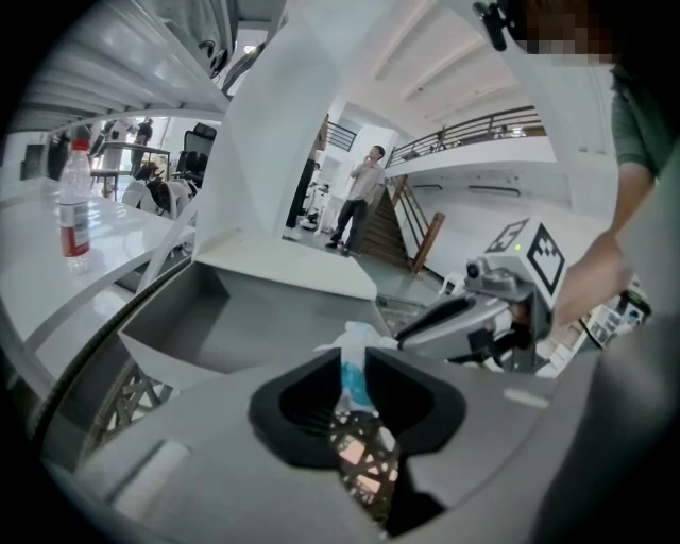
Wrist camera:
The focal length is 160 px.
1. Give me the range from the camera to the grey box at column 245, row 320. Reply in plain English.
The grey box at column 245, row 320 is at a depth of 17.2 cm.
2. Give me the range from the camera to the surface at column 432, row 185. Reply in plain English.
The surface at column 432, row 185 is at a depth of 361.5 cm.
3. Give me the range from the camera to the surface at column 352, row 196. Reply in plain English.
The surface at column 352, row 196 is at a depth of 209.6 cm.
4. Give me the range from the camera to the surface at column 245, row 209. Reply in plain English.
The surface at column 245, row 209 is at a depth of 33.2 cm.
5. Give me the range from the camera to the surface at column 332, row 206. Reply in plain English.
The surface at column 332, row 206 is at a depth of 251.9 cm.
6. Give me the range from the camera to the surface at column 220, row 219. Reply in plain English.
The surface at column 220, row 219 is at a depth of 32.2 cm.
